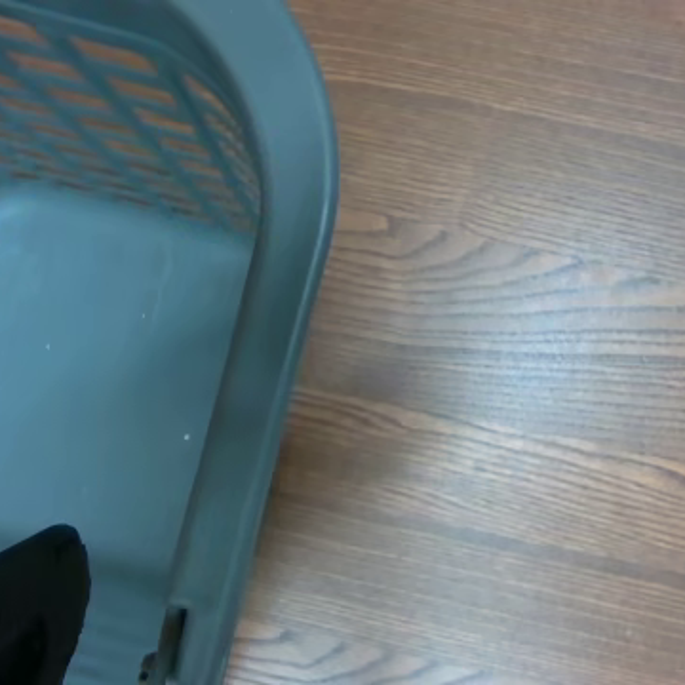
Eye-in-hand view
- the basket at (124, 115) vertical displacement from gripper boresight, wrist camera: Up by 4.6 centimetres
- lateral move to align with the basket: Left by 11.4 centimetres
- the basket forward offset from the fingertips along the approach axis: 19.5 centimetres
